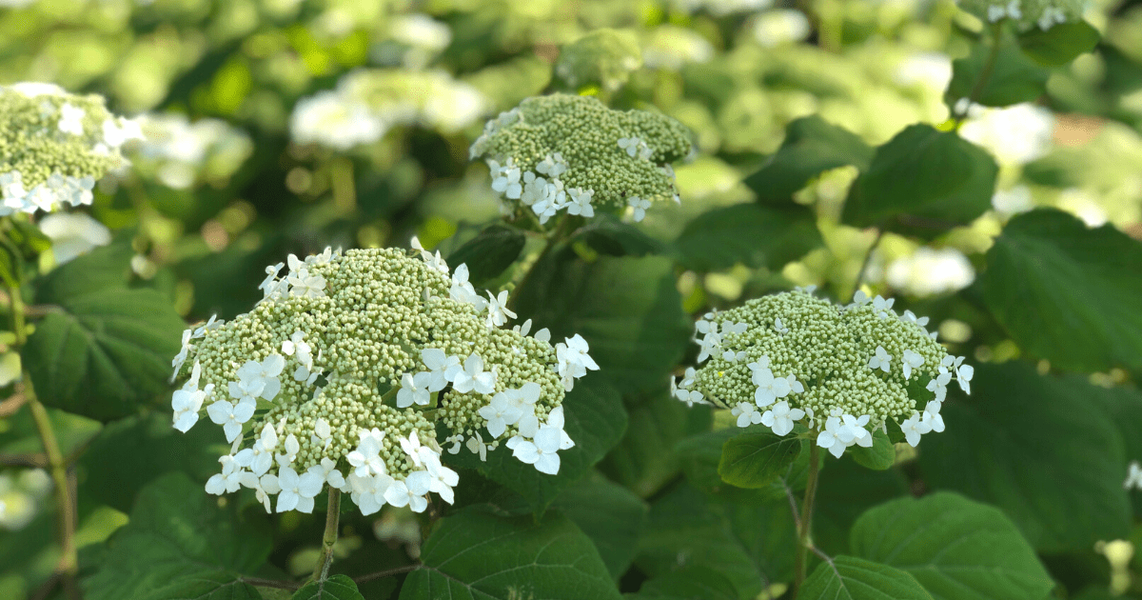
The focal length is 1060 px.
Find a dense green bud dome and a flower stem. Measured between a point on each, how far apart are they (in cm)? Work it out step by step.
Dense green bud dome: pixel (373, 379), depth ≈ 30.8 cm
Flower stem: pixel (329, 535), depth ≈ 32.3 cm
Difference in the image plane ≈ 5.1 cm
Depth difference = 32.3 - 30.8 = 1.5 cm
Distance = sqrt(difference in the image plane^2 + depth difference^2) = sqrt(5.1^2 + 1.5^2) = 5.3 cm
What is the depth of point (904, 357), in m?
0.32
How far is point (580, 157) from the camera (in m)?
0.38
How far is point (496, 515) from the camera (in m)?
0.36
